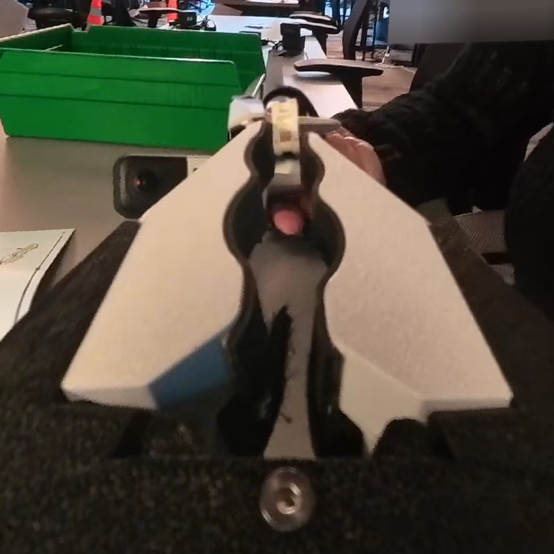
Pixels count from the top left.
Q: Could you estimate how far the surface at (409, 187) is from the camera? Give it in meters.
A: About 0.407 m from the camera.
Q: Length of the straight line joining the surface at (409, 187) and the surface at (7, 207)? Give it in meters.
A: The distance is about 0.349 m.
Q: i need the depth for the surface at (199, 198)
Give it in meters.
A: It's about 0.101 m away.
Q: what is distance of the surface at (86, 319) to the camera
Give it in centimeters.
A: Somewhere near 7.8 cm.
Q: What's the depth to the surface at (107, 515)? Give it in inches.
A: Looks like 2.2 in.
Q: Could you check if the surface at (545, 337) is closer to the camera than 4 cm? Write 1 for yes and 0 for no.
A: 0
